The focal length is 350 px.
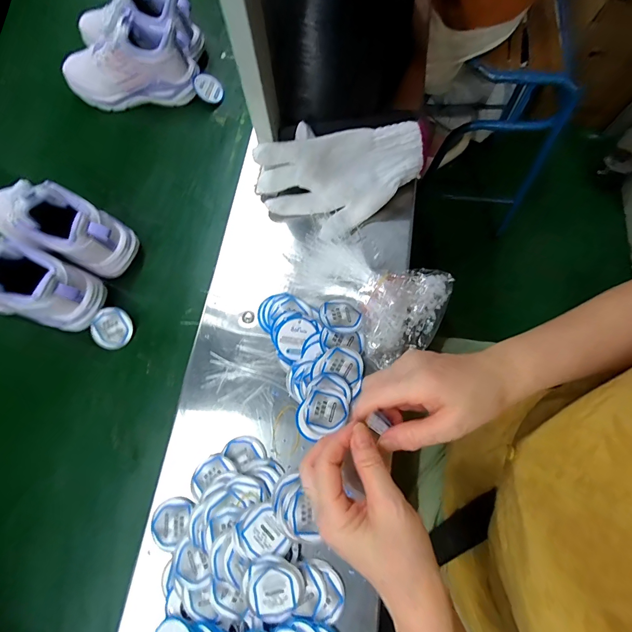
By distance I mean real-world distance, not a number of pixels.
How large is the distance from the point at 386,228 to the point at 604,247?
55.23 inches

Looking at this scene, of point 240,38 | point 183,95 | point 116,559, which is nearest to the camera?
point 240,38

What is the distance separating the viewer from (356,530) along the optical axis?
240mm

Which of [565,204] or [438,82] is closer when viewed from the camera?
[438,82]

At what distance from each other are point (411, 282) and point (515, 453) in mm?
190

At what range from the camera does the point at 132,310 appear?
45.3 centimetres

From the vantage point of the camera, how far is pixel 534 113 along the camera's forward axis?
1300 mm

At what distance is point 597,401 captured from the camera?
10.46 inches

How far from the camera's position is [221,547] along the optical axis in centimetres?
34.1

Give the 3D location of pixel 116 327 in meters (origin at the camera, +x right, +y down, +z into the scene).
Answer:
(-0.248, 0.014, 0.436)

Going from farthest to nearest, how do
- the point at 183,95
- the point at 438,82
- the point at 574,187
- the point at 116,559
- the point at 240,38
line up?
the point at 574,187
the point at 438,82
the point at 183,95
the point at 116,559
the point at 240,38

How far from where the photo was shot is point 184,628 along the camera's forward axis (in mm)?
331

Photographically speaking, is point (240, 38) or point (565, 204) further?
point (565, 204)

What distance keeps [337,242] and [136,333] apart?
27.5cm

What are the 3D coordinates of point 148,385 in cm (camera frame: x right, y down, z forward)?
(-20.4, 8.4, 43.0)

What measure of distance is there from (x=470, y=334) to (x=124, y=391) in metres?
1.147

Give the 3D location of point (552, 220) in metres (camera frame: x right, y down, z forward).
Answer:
(0.920, -0.374, 1.392)

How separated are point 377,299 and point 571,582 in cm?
25.9

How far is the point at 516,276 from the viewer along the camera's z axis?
140.1cm

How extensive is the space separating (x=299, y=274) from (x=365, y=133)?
0.180 m

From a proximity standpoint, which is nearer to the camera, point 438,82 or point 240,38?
point 240,38

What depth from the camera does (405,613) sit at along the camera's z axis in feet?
0.759

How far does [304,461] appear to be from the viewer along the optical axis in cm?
29.0
